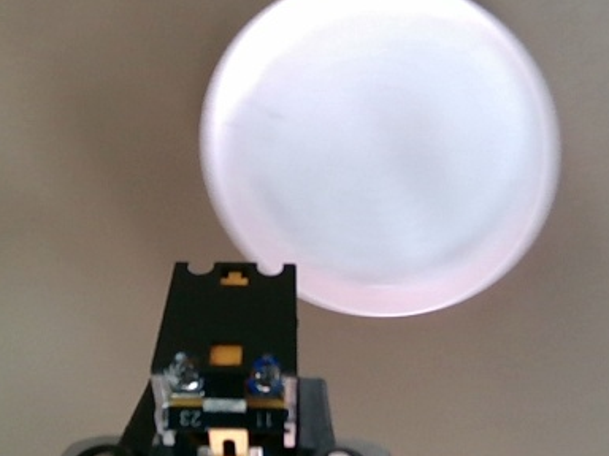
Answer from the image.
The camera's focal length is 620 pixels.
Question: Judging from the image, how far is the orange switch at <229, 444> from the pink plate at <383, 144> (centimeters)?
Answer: About 23.0 centimeters

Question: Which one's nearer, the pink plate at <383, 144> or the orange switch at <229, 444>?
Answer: The orange switch

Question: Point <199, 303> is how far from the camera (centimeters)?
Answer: About 13.6 centimeters

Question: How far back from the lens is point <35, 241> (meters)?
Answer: About 0.423 meters

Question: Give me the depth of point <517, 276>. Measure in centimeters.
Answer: About 33.9 centimeters

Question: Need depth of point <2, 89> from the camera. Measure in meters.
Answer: About 0.389 meters

